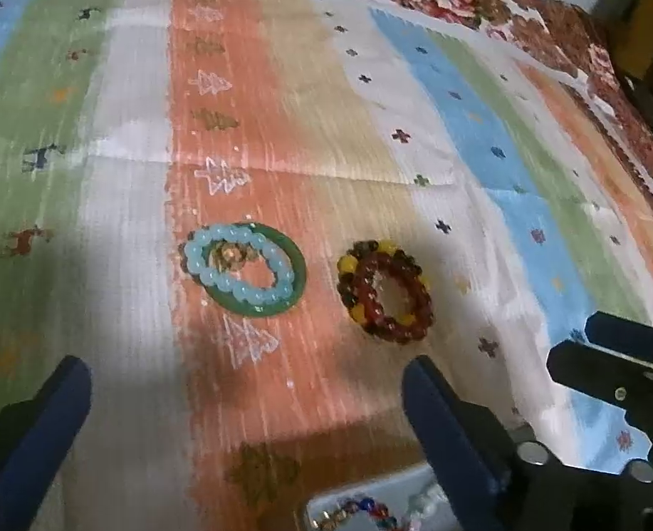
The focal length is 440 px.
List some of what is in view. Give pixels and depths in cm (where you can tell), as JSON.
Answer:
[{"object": "green bangle", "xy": [298, 266]}, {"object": "pale blue bead bracelet", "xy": [231, 261]}, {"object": "striped cloth", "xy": [124, 219], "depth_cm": 27.4}]

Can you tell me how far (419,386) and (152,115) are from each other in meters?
0.327

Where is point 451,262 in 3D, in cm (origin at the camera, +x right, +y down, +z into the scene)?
(10.8, -0.2, 36.6)

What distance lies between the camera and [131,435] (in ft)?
0.659

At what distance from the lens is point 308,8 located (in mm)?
563

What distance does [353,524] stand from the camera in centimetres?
21.6

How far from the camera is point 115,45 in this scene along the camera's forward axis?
379 mm

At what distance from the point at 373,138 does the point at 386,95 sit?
0.098 metres

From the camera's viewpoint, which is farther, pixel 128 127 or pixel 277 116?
pixel 277 116

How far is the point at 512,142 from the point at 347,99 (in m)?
0.245

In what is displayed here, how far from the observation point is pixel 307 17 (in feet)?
1.793

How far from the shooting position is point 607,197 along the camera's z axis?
1.932ft

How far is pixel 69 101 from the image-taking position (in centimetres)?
31.5

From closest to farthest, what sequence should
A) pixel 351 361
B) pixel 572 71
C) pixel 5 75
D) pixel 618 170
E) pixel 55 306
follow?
pixel 55 306, pixel 351 361, pixel 5 75, pixel 618 170, pixel 572 71

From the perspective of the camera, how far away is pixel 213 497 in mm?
201

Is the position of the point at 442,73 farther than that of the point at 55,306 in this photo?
Yes

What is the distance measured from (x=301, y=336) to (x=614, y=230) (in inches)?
20.39

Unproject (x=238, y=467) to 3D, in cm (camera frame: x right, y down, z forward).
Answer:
(-4.3, 11.0, 21.5)
